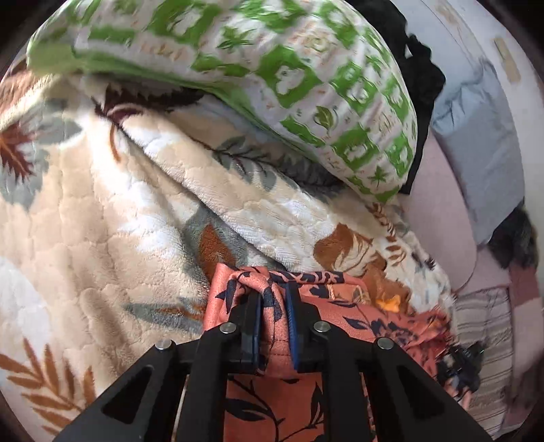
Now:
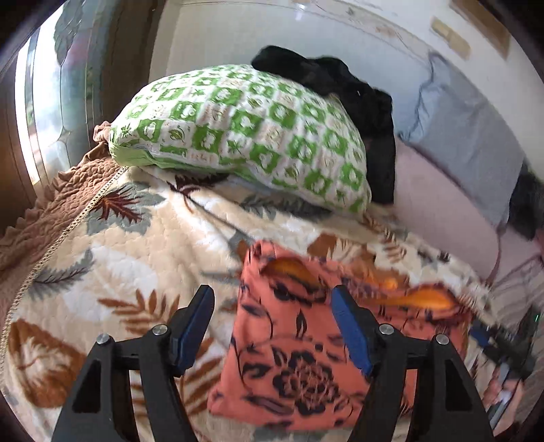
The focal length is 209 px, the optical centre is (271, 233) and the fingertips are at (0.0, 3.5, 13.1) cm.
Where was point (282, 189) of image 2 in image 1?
[296, 141]
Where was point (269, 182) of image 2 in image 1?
[277, 123]
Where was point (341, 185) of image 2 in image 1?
[386, 163]
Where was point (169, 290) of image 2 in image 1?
[71, 351]
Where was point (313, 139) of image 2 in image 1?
[374, 80]
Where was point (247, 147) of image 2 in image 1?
[260, 47]
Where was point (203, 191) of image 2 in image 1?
[149, 117]
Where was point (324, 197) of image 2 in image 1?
[355, 170]
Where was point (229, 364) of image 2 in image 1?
out of view
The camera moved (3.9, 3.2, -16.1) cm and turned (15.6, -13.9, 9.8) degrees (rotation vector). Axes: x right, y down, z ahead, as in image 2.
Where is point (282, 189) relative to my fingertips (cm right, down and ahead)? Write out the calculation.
In image 1: (296, 141)
Lens distortion: small
With the camera's turn undone = (296, 141) rotated by (-15.6, 13.9, -9.8) degrees = (335, 193)
Shift in x = 335 − 282 = 53 px
Pixels from centre = 335 − 271 = 64 px
Depth = (focal length × move right − pixels from centre × move ahead) ÷ shift = (209 × 3.9 − 64 × (-16.1)) ÷ 53 = (815.1 − (-1030.4)) ÷ 53 = 1845.5 ÷ 53 = 34.8 cm
Right of the camera ≈ 1.9 cm
Down from the camera ≈ -7.5 cm
Offset = (right, down, depth) − fingertips = (1.9, -7.5, 34.8) − (0.0, 3.5, 13.1) = (1.9, -11.0, 21.7) cm
If I closed now, would that point be between the fingertips? no
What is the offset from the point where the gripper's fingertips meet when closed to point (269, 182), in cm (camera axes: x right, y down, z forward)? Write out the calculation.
In image 1: (277, 123)
Lens distortion: noticeable, but triangulation still works here
With the camera's turn undone = (277, 123) rotated by (-15.6, 13.9, -9.8) degrees = (313, 182)
Shift in x = 313 − 269 = 44 px
Pixels from centre = 313 − 271 = 42 px
Depth = (focal length × move right − pixels from centre × move ahead) ÷ shift = (209 × 3.9 − 42 × (-16.1)) ÷ 44 = (815.1 − (-676.2)) ÷ 44 = 1491.3 ÷ 44 = 33.9 cm
Right of the camera ≈ -0.2 cm
Down from the camera ≈ -8.5 cm
Offset = (right, down, depth) − fingertips = (-0.2, -8.5, 33.9) − (0.0, 3.5, 13.1) = (-0.2, -12.0, 20.8) cm
If I closed now, would that point be between the fingertips? no
